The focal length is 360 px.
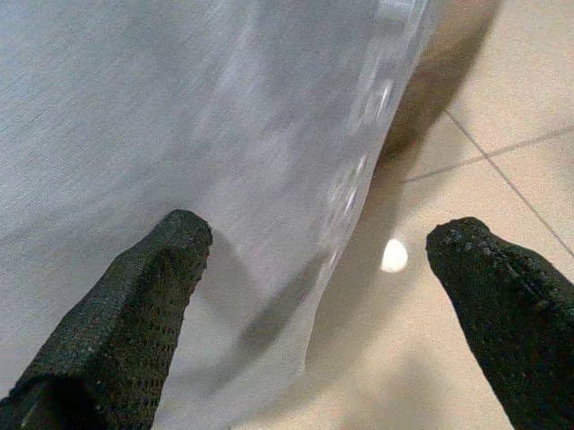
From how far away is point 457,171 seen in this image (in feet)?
2.28

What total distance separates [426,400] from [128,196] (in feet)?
1.71

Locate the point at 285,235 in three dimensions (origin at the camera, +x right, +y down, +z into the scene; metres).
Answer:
(-0.001, 0.008, 0.143)

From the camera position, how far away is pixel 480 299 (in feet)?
0.27

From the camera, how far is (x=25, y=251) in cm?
9.1

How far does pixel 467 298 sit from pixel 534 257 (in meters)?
0.02

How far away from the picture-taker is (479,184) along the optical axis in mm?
677

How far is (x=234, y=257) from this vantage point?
0.400 feet

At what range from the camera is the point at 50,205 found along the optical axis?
89 millimetres

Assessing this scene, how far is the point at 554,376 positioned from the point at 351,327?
1.638 feet

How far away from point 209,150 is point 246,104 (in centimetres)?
1.7

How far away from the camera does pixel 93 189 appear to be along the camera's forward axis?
0.09 meters

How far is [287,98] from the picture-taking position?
110 mm

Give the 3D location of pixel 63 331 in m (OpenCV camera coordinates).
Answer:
(-0.037, 0.019, 0.061)

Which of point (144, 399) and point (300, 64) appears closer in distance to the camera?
point (144, 399)

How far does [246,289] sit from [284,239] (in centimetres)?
2.4

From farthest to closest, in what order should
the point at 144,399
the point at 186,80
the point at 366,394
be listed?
1. the point at 366,394
2. the point at 186,80
3. the point at 144,399

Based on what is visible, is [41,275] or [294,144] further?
[294,144]

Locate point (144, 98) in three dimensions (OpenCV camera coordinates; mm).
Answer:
(-35, -28, 89)

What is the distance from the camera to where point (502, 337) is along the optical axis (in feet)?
0.24

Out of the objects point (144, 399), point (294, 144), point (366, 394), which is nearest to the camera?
point (144, 399)

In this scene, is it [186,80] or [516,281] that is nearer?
[516,281]
